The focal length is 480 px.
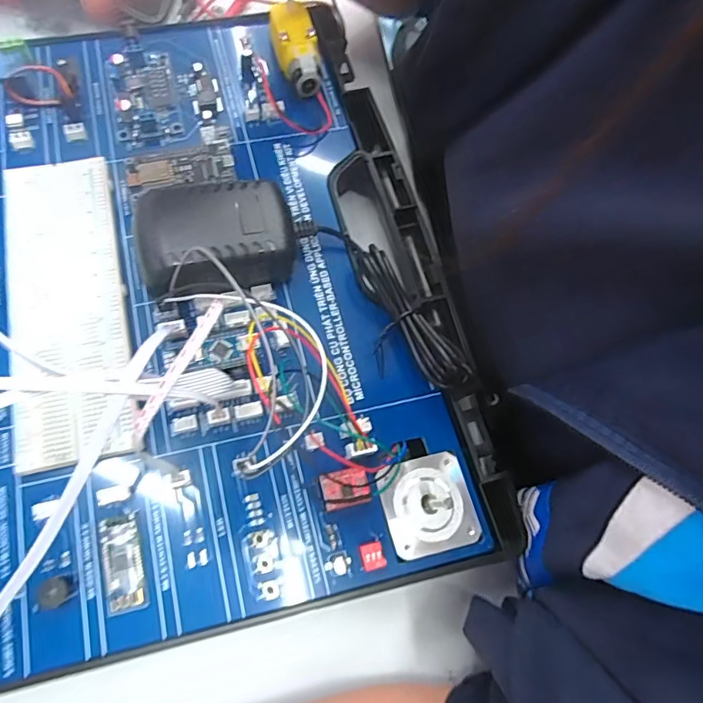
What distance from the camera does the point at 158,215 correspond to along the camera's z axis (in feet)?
0.71

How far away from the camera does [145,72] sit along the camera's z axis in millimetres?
280

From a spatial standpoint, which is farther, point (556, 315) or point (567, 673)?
point (556, 315)

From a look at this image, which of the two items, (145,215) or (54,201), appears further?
(54,201)

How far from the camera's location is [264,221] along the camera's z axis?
23.1 centimetres

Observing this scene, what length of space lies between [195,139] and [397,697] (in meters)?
0.31

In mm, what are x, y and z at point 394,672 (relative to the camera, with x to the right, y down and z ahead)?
(18, 155, 247)

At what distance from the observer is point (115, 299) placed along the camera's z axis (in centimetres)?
22.9

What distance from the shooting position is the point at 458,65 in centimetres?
23.4

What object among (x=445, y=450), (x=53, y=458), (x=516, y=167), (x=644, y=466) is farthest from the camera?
(x=445, y=450)

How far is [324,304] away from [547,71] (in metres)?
0.14

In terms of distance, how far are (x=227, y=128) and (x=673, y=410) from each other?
260 mm

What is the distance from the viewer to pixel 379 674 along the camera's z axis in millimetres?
246

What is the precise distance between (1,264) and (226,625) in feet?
0.69

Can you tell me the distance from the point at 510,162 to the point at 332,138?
11.7cm

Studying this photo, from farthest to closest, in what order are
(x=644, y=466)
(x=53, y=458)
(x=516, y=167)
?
(x=516, y=167)
(x=53, y=458)
(x=644, y=466)

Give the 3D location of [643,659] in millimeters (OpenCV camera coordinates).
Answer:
(83, 90, 161)

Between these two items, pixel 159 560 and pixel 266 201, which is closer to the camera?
pixel 159 560

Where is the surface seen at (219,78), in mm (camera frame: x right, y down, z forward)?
(-85, -173, 290)

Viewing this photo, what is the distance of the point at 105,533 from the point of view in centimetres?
19.9

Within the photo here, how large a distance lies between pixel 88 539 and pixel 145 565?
2.8 cm

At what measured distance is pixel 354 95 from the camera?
30.6 centimetres

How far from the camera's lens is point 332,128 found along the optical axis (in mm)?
296
